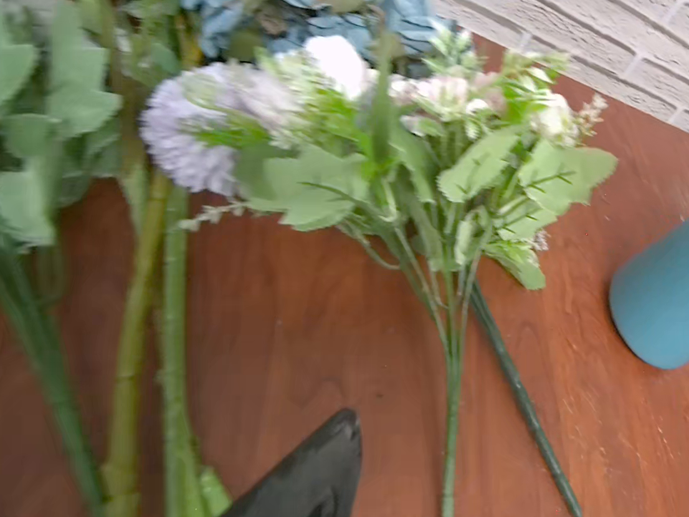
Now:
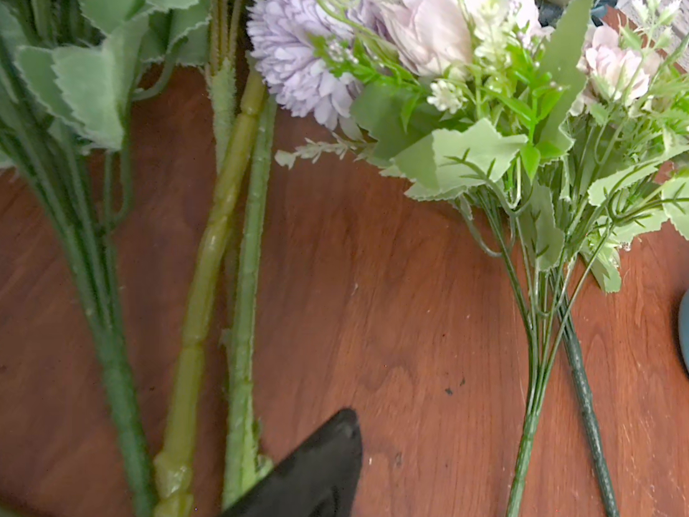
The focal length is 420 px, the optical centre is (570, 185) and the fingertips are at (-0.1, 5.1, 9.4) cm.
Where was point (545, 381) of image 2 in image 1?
[461, 364]
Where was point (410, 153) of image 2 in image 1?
[276, 190]
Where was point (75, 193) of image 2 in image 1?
[17, 281]
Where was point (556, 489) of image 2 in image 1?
[498, 463]
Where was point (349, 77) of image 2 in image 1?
[227, 148]
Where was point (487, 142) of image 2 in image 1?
[331, 166]
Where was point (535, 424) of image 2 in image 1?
[461, 405]
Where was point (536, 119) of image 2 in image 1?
[367, 140]
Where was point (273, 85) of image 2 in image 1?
[170, 171]
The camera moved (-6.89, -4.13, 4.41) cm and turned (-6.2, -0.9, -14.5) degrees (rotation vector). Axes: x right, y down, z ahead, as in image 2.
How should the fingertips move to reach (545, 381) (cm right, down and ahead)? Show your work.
In image 1: (461, 364)
Lens distortion: small
Corrected for the turn = (461, 364) rotated by (6.2, 0.9, 14.5) degrees = (438, 282)
Shift in x = 438 − 545 = -107 px
Pixels from centre = 438 − 570 = -132 px
Depth = (focal length × move right − pixels from centre × move ahead) / shift = (420 × (-6.89) − (-132) × 4.41) / (-107) = (-2893.8 − (-582.12)) / (-107) = -2311.68 / (-107) = 21.6 cm
Right of the camera ≈ -1.3 cm
Down from the camera ≈ 9.4 cm
Offset = (right, down, depth) − fingertips = (-1.3, 9.4, 21.6) − (-0.1, 5.1, 9.4) = (-1.2, 4.3, 12.2) cm
Would closing now pinch that exact spot? no
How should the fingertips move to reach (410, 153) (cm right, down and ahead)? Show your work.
In image 1: (276, 190)
Lens distortion: small
Corrected for the turn = (276, 190) rotated by (6.2, 0.9, 14.5) degrees = (295, 72)
Shift in x = 295 − 410 = -115 px
Pixels from centre = 295 − 570 = -275 px
Depth = (focal length × move right − pixels from centre × move ahead) / shift = (420 × (-6.89) − (-275) × 4.41) / (-115) = (-2893.8 − (-1212.75)) / (-115) = -1681.05 / (-115) = 14.6 cm
Right of the camera = (x − centre x) × depth / focal length = (410 − 570) × 14.6 / 420 = -5.6 cm
Down from the camera = (y − centre y) × depth / focal length = (153 − 185) × 14.6 / 420 = -1.1 cm
Offset = (right, down, depth) − fingertips = (-5.6, -1.1, 14.6) − (-0.1, 5.1, 9.4) = (-5.5, -6.2, 5.2) cm
Would closing now pinch that exact spot? no
